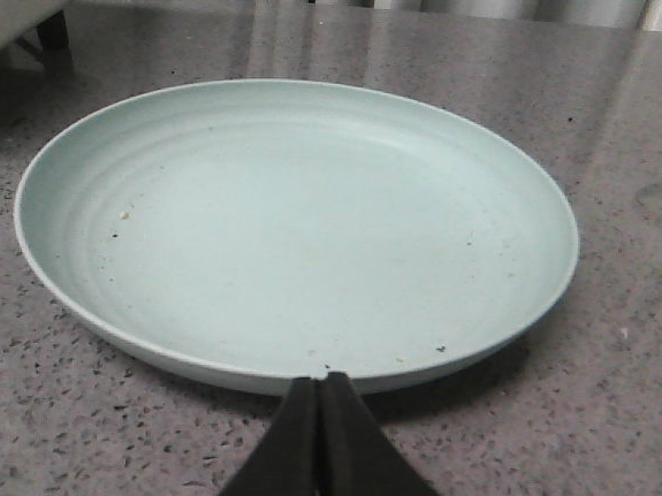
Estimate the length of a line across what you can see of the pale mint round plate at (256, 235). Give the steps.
Physical span: about 18.3 cm
Edge pixels: (17, 236), (577, 236)
Span in the image = 577 - 17 = 560 px
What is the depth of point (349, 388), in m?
0.106
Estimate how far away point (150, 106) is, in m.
0.265
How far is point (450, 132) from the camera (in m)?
0.272
